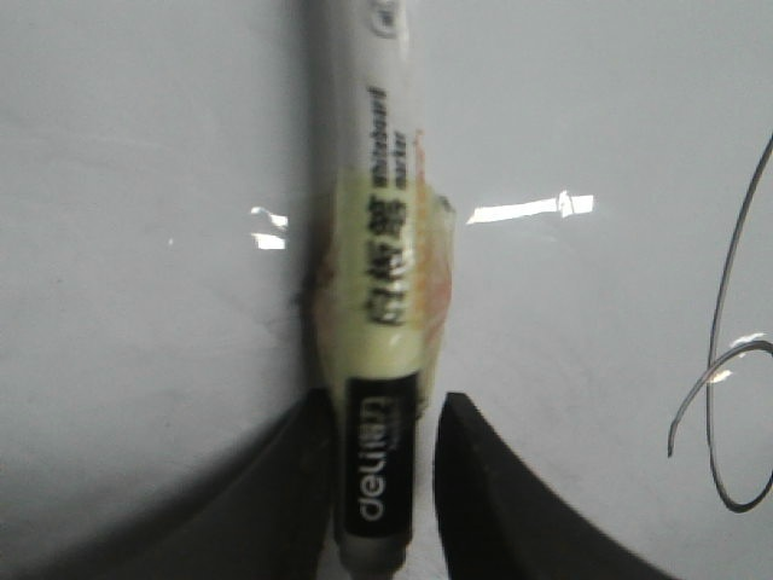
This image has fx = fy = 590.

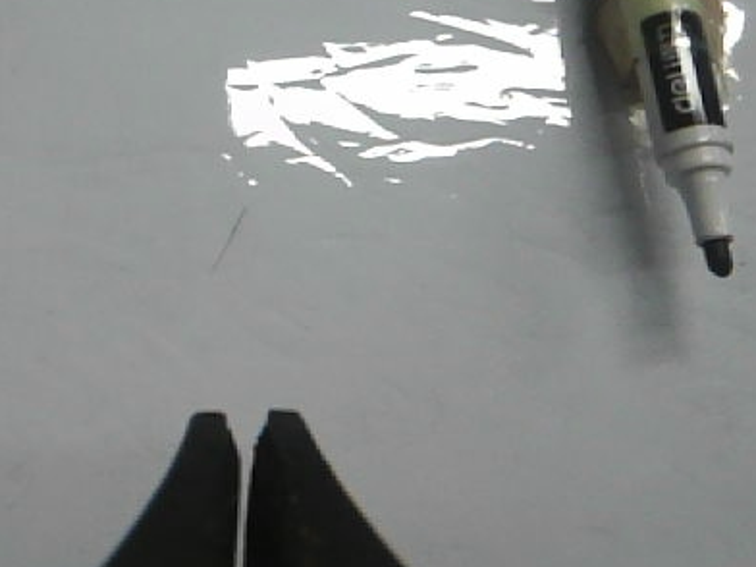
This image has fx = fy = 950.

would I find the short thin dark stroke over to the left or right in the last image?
left
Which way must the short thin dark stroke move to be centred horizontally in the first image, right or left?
left
